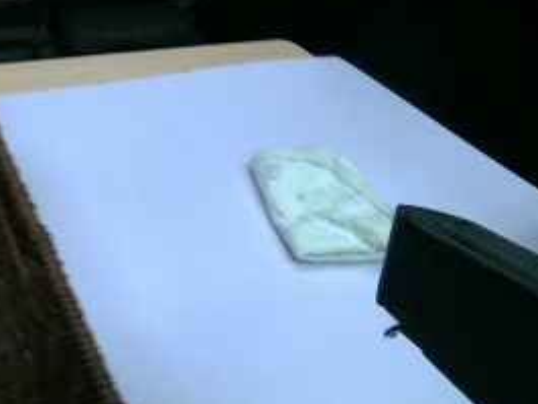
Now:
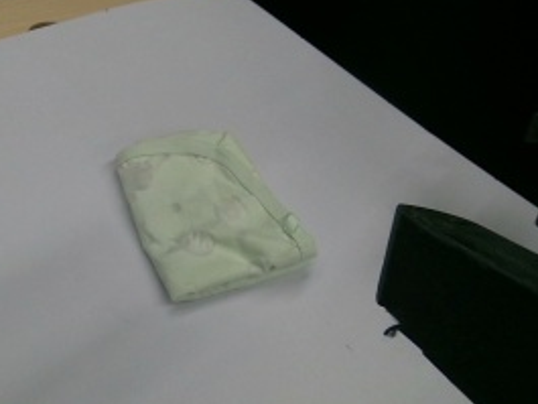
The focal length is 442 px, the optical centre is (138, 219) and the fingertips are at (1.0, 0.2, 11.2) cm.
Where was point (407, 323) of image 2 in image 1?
[493, 131]
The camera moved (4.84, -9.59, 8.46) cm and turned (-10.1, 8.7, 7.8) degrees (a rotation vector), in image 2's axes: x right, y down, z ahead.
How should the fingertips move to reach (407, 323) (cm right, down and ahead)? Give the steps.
Match in image 1: (493, 131)
Lens distortion: small
Without the rotation = (493, 131) rotated by (10.1, -8.7, -7.8) degrees = (391, 18)
Parallax in y = 18 - 323 = -305 px
Pixels from centre = 18 - 219 = -201 px
Depth = (focal length × move down - pixels from centre × move ahead) / parallax = (442 × (-9.59) - (-201) × 8.46) / (-305) = (-4238.78 - (-1700.46)) / (-305) = -2538.32 / (-305) = 8.3 cm
Right of the camera = (x - centre x) × depth / focal length = (407 - 138) × 8.3 / 442 = 5.1 cm
Down from the camera = (y - centre y) × depth / focal length = (323 - 219) × 8.3 / 442 = 2.0 cm
Offset = (right, down, depth) - fingertips = (5.1, 2.0, 8.3) - (1.0, 0.2, 11.2) = (4.1, 1.8, -2.9) cm
Between the fingers? maybe
